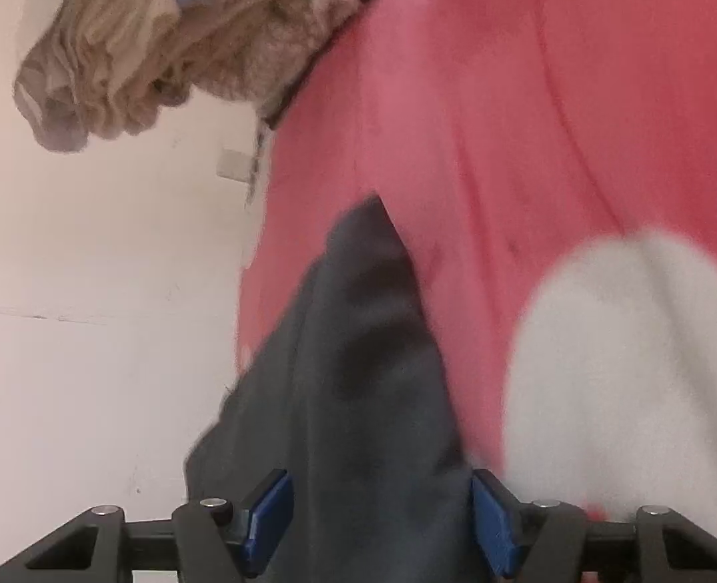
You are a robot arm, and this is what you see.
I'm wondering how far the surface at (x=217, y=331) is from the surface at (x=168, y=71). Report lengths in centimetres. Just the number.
78.5
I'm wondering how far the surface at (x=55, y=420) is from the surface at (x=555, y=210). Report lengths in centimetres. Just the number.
102.1
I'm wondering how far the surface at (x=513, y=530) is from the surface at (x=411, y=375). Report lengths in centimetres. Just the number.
5.9
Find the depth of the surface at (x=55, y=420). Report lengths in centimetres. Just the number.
84.8
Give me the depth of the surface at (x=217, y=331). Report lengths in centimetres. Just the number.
108.8
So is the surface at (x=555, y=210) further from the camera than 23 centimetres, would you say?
no
